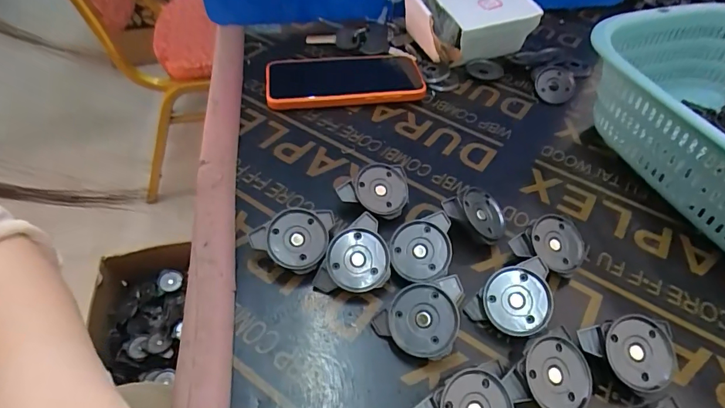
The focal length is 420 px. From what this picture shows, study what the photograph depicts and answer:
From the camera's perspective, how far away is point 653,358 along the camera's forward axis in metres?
0.252

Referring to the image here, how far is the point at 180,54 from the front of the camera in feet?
3.568

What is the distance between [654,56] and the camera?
41.9 centimetres

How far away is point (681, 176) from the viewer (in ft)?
1.063

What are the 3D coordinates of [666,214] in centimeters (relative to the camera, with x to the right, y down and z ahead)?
(25.8, 0.9, 35.1)

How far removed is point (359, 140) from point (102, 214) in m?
1.190

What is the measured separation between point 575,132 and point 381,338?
30.8cm

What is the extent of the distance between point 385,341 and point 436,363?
0.034 m

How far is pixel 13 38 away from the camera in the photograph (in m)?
2.034

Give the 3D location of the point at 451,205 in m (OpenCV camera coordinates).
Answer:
(0.067, 0.001, 0.314)

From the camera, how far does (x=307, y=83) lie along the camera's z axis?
0.479m

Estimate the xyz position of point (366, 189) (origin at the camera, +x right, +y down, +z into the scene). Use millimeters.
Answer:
(3, -12, 333)

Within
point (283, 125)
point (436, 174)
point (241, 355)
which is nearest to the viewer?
point (241, 355)

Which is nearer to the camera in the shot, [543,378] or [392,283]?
[543,378]

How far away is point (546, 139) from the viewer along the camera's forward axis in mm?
408

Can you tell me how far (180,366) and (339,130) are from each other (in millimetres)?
247

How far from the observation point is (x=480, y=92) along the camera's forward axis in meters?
0.467

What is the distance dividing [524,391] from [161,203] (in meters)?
1.323

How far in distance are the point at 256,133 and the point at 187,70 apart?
31.91 inches

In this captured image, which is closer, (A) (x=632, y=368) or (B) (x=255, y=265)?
(A) (x=632, y=368)

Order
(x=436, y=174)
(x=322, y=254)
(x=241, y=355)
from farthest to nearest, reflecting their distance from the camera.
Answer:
(x=436, y=174) > (x=322, y=254) > (x=241, y=355)

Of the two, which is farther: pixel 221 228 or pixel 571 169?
pixel 571 169

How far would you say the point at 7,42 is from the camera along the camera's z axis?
204.0 centimetres
